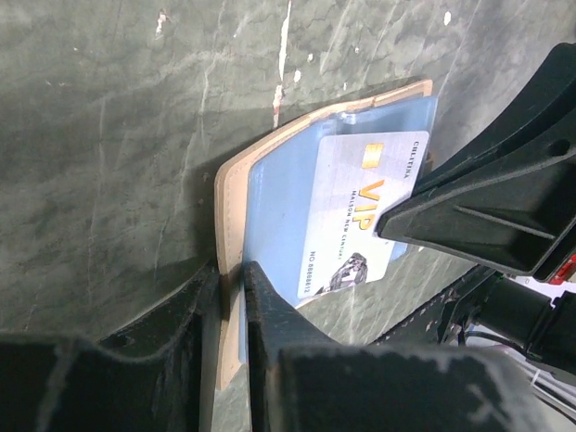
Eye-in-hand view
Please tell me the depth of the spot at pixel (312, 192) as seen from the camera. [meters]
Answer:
0.173m
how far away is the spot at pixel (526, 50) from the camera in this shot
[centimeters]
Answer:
31.5cm
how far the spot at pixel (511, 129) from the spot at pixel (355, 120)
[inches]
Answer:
3.1in
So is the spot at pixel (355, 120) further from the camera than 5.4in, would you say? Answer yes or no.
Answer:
Yes
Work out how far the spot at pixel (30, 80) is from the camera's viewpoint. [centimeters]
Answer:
8.8cm
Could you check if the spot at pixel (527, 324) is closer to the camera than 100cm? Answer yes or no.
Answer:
Yes
